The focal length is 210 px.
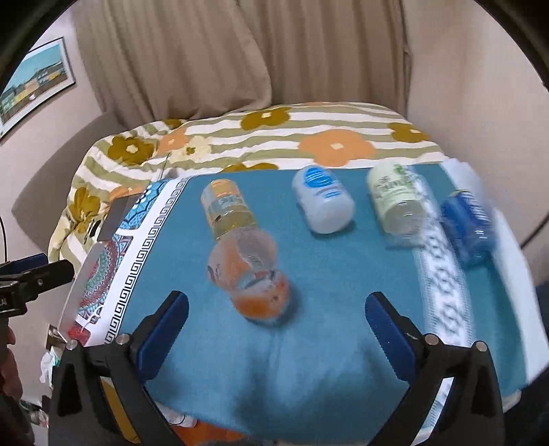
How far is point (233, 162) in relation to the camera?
784 mm

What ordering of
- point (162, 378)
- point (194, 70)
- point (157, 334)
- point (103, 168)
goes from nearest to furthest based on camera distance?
point (157, 334), point (162, 378), point (103, 168), point (194, 70)

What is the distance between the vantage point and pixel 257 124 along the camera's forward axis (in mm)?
942

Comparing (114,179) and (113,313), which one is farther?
(114,179)

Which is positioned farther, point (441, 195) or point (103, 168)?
point (103, 168)

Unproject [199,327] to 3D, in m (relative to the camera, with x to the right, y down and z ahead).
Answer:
(-0.087, 0.107, 0.214)

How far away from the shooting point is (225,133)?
96.2 cm

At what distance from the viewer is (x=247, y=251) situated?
15.9 centimetres

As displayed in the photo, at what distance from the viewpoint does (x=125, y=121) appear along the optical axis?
117.2 cm

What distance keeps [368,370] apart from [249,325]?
13.2 cm

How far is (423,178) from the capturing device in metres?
0.308

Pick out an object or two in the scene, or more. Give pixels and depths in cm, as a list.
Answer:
- blue tablecloth [326, 274]: 23.3 cm

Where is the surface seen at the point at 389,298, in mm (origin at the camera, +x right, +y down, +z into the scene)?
(125, 71, 199)

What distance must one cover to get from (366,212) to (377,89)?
1336mm

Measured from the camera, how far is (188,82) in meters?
1.076

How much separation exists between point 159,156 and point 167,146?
113mm

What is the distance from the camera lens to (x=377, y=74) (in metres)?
0.960

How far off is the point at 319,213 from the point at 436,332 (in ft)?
0.639
